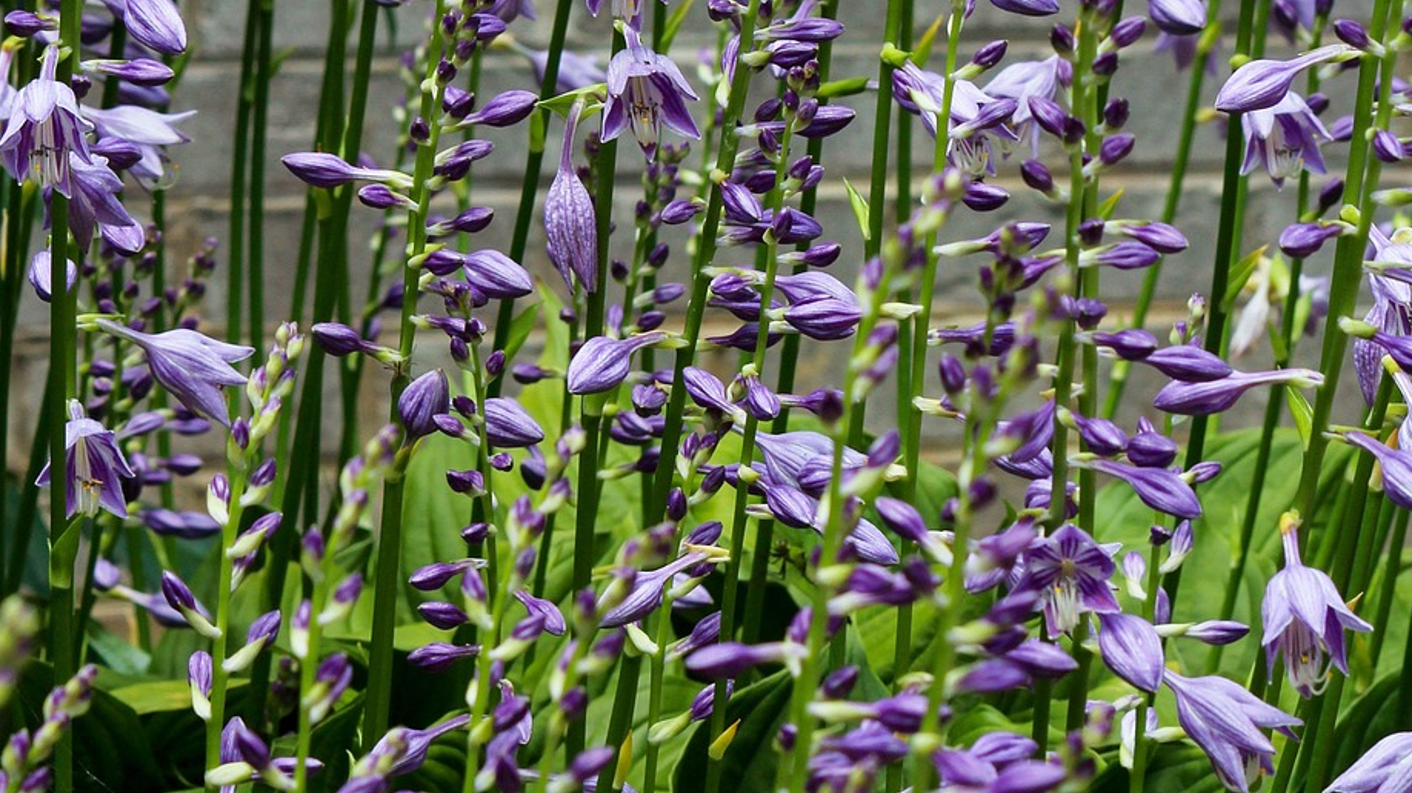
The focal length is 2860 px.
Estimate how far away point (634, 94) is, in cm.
77.7
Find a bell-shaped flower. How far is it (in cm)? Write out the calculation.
Location: (189, 364)
Edge pixels: (99, 321), (239, 386)
Size in the image = sqrt((239 - 99)^2 + (386 - 321)^2) = 154 px
Actual size: about 4.3 cm
Depth = focal length * actual size / size in the image = 2860 * 4.3 / 154 = 79.9 cm
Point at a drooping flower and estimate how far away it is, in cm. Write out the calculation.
Location: (571, 217)
Edge pixels: (576, 105), (577, 289)
Size in the image = sqrt((577 - 576)^2 + (289 - 105)^2) = 184 px
Actual size: about 5.0 cm
Depth = focal length * actual size / size in the image = 2860 * 5.0 / 184 = 77.7 cm
